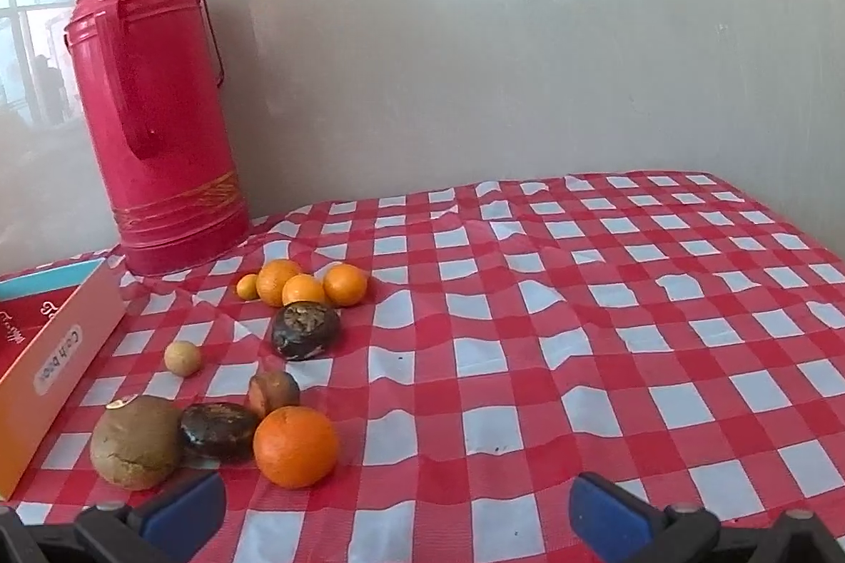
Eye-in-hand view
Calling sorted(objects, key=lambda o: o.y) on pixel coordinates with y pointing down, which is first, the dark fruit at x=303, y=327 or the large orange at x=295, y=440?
The dark fruit.
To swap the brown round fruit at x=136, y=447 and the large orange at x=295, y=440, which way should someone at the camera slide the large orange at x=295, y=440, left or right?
Left.
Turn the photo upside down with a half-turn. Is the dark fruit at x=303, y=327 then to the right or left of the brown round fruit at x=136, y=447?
Left.
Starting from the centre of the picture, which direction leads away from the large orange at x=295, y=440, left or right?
Right.
